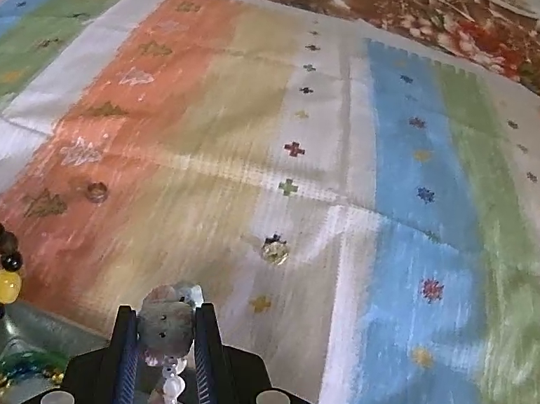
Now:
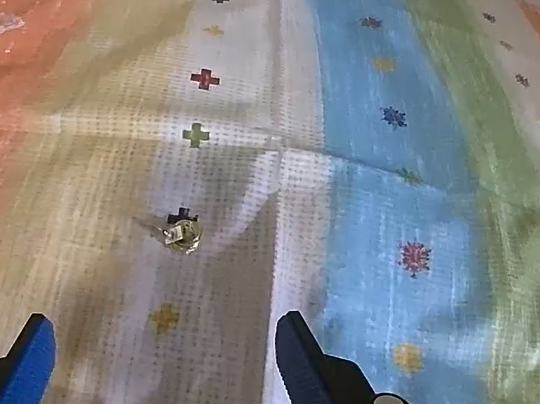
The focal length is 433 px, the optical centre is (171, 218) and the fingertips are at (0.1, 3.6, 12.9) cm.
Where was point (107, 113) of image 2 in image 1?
[225, 162]
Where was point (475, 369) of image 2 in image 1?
[472, 375]
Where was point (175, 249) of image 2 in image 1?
[270, 261]
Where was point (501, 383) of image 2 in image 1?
[491, 389]
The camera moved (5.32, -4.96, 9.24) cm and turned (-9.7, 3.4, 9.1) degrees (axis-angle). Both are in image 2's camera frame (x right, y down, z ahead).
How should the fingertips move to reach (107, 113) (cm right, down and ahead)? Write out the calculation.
Same point in image 1: (225, 162)
Lens distortion: small
With the camera's turn undone = (225, 162) rotated by (9.7, -3.4, -9.1) degrees = (185, 80)
Parallax in x = 185 - 107 = 78 px
Pixels from centre = 185 - 171 = 14 px
Depth = (focal length × move right - pixels from centre × move ahead) / parallax = (433 × 5.32 - 14 × 9.24) / 78 = (2303.56 - 129.36) / 78 = 2174.2 / 78 = 27.9 cm
Right of the camera ≈ -4.2 cm
Down from the camera ≈ -6.9 cm
From the fingertips = (right, down, depth) - fingertips = (-4.2, -6.9, 27.9) - (0.1, 3.6, 12.9) = (-4.3, -10.5, 15.0) cm
Between the fingers? no
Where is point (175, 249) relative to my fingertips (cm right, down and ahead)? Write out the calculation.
Same point in image 1: (270, 261)
Lens distortion: small
With the camera's turn undone = (270, 261) rotated by (9.7, -3.4, -9.1) degrees = (243, 174)
Parallax in y = 174 - 249 = -75 px
Pixels from centre = 174 - 218 = -44 px
Depth = (focal length × move down - pixels from centre × move ahead) / parallax = (433 × (-4.96) - (-44) × 9.24) / (-75) = (-2147.68 - (-406.56)) / (-75) = -1741.12 / (-75) = 23.2 cm
Right of the camera = (x - centre x) × depth / focal length = (175 - 171) × 23.2 / 433 = 0.2 cm
Down from the camera = (y - centre y) × depth / focal length = (249 - 218) × 23.2 / 433 = 1.7 cm
From the fingertips = (right, down, depth) - fingertips = (0.2, 1.7, 23.2) - (0.1, 3.6, 12.9) = (0.1, -1.9, 10.3) cm
Between the fingers? no
